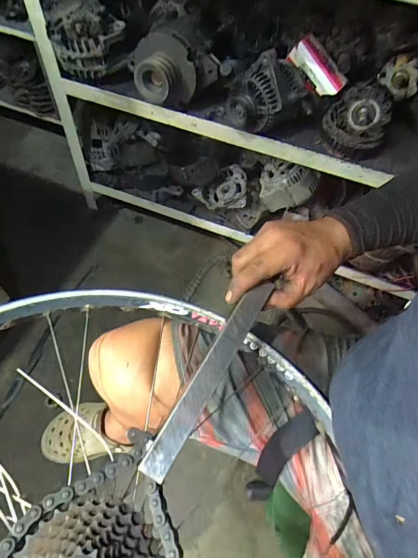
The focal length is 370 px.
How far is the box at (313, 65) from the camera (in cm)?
77.2
